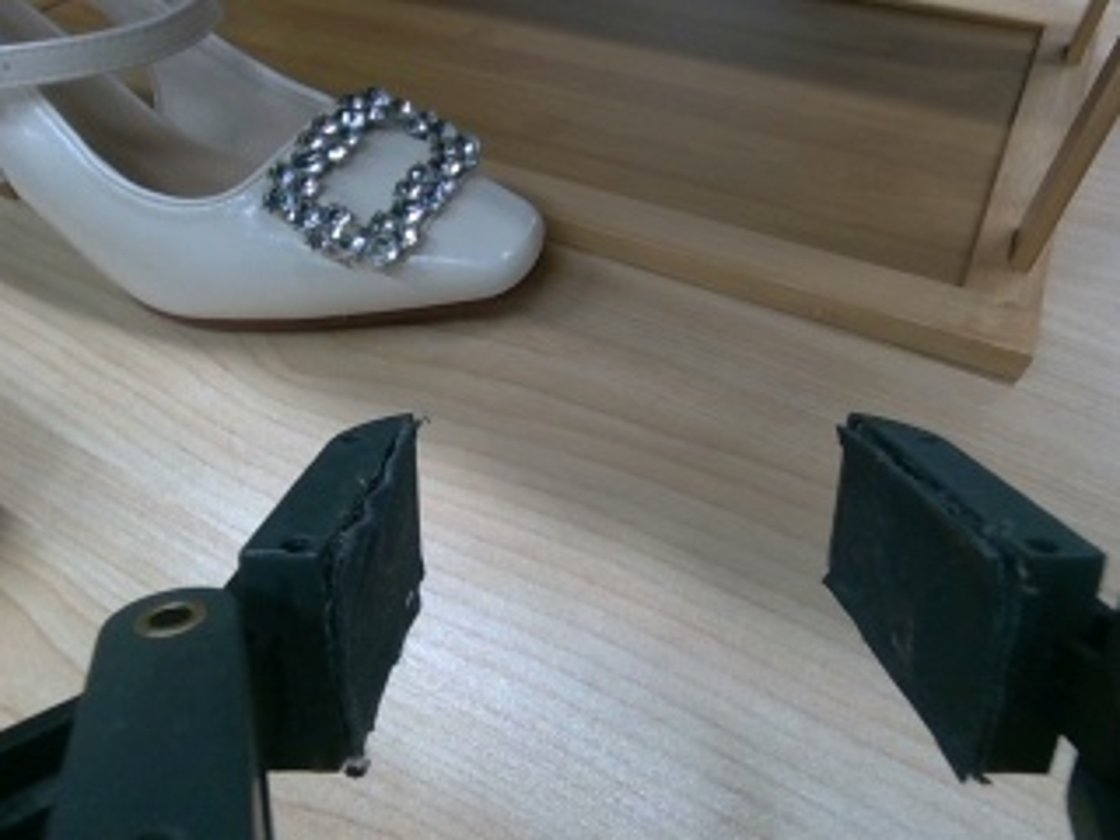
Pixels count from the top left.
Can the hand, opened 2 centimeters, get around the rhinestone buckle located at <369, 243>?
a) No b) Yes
a
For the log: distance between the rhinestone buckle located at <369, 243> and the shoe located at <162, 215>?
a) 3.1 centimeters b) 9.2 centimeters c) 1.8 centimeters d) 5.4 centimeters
d
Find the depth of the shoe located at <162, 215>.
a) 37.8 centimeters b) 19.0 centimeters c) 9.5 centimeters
b
